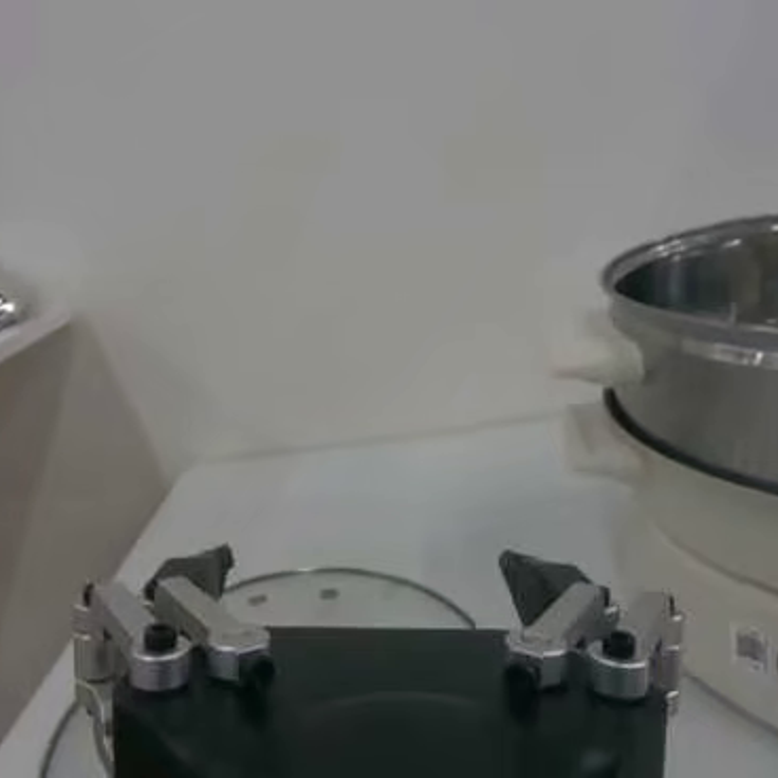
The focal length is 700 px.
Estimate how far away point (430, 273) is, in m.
0.713
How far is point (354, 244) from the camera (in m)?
0.708
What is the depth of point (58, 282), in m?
0.742
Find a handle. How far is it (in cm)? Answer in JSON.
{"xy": [601, 360], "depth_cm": 35.6}
